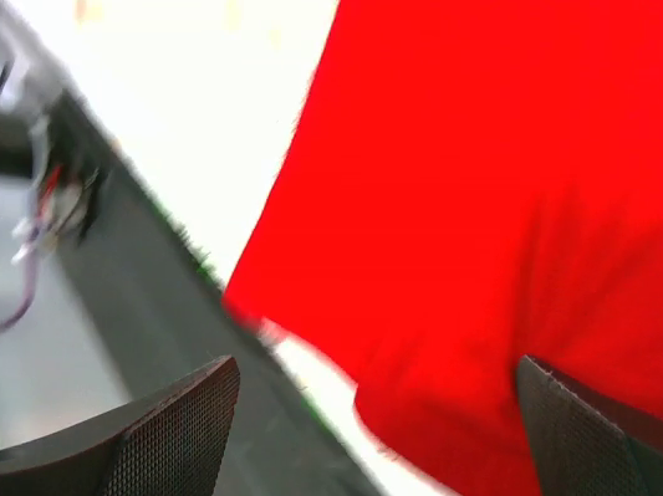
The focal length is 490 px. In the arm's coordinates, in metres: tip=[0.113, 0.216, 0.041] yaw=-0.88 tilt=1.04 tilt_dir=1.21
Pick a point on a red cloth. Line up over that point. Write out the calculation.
Red cloth: at (534, 177)
Where the gripper would land: (423, 358)
Error right in the image ~ 0.037 m
Error up in the image ~ 0.058 m
Image right, in the arm's axes = (cos(yaw), sin(yaw)) = (cos(-0.88), sin(-0.88)) = (0.637, -0.771)
Image up, in the arm's axes = (-sin(yaw), cos(yaw)) = (0.771, 0.637)
Move = error right * image right + error up * image up = 0.037 * (0.637, -0.771) + 0.058 * (0.771, 0.637) = (0.068, 0.008) m
Target = tip + move = (0.113, 0.216) + (0.068, 0.008) = (0.181, 0.224) m
Length of the move = sqrt(0.068**2 + 0.008**2) = 0.068 m
Lined up to begin with (within 0.02 m)? 0.068 >= 0.02, so no
